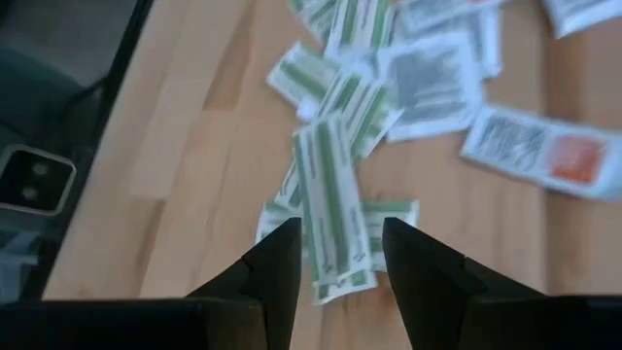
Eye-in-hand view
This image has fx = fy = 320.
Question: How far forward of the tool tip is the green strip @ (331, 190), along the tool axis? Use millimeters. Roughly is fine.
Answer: 65 mm forward.

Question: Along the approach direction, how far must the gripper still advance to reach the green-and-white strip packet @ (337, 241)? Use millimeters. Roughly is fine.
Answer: 47 mm in the pointing direction.

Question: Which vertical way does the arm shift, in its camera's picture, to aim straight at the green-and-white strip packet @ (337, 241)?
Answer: Go down to aim at the green-and-white strip packet @ (337, 241).

